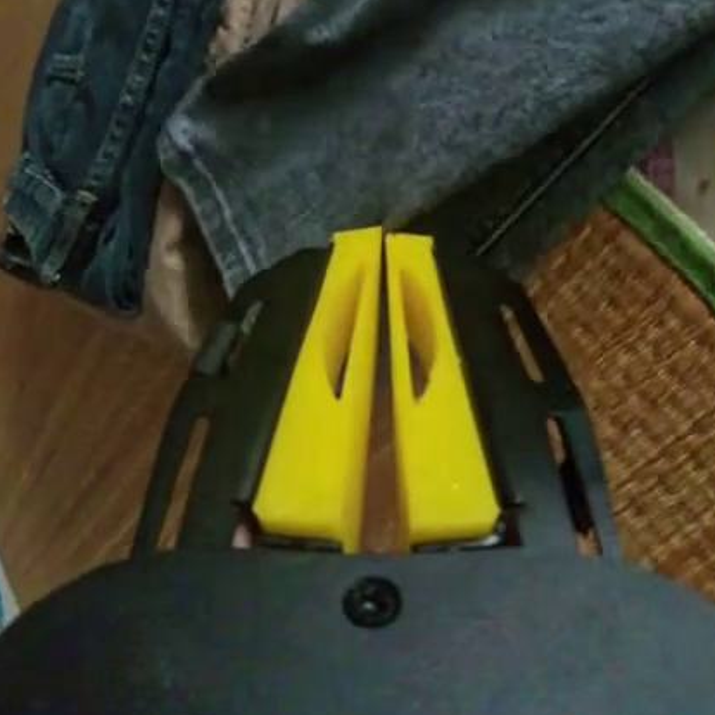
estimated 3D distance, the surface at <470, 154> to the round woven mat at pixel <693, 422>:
0.176 metres
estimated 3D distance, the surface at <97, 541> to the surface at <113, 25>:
0.527 metres
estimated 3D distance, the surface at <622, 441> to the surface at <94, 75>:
0.430 metres
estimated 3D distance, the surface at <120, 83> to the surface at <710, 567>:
0.478 metres
